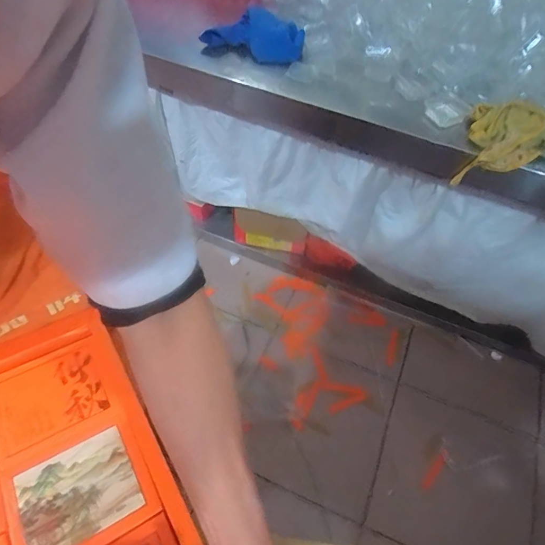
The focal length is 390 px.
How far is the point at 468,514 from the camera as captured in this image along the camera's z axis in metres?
0.971

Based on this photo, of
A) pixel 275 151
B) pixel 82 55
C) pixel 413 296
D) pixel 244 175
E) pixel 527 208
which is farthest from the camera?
pixel 413 296

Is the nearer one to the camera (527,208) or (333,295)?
(527,208)

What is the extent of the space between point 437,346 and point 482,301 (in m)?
0.237

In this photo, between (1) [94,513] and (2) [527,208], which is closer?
(1) [94,513]

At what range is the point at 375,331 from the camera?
4.209ft

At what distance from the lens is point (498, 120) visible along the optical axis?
753 millimetres

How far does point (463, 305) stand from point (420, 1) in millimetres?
786

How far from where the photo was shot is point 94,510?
0.357 m

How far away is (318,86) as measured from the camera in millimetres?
825

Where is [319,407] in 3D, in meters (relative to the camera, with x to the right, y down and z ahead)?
(0.135, 0.393, 1.126)

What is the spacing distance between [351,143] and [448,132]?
0.679 feet

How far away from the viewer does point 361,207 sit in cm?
105.2

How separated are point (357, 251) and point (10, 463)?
1.020 metres

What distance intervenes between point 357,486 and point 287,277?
27.10 inches

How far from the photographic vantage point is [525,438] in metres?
1.083

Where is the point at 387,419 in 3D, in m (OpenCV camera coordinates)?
(0.334, 0.428, 1.138)

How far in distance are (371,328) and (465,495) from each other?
510 millimetres

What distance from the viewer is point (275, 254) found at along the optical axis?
141.2cm

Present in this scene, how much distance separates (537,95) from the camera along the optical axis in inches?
33.45

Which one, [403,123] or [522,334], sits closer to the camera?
[403,123]

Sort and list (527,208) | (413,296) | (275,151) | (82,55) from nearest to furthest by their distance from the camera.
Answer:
(82,55) < (527,208) < (275,151) < (413,296)

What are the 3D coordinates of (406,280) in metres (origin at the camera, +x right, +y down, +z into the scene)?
(0.410, 0.026, 1.206)
